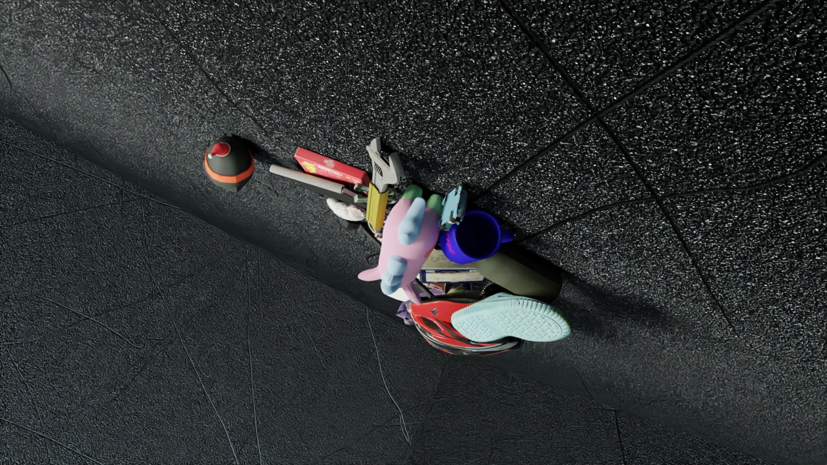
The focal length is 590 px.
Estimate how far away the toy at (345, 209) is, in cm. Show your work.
Endpoints: (327, 204), (365, 216)
Actual size ≈ 8.5 cm
Apparent size = √((365 − 327)² + (216 − 204)²) = 40 px
Depth = focal length × actual size / apparent size = 590 × 8.5 / 40 = 125.4 cm
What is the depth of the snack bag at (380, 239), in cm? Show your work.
Endpoints: (374, 241), (437, 241)
Actual size ≈ 14.1 cm
Apparent size = 437 − 374 = 63 px
Depth = focal length × actual size / apparent size = 590 × 14.1 / 63 = 132.0 cm
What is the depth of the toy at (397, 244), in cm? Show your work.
Endpoints: (434, 193), (391, 297)
Actual size ≈ 18.8 cm
Apparent size = √((434 − 391)² + (297 − 193)²) = 113 px
Depth = focal length × actual size / apparent size = 590 × 18.8 / 113 = 98.2 cm
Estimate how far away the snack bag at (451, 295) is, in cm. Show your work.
Endpoints: (396, 313), (471, 285)
Actual size ≈ 20.1 cm
Apparent size = √((471 − 396)² + (313 − 285)²) = 80 px
Depth = focal length × actual size / apparent size = 590 × 20.1 / 80 = 148.2 cm
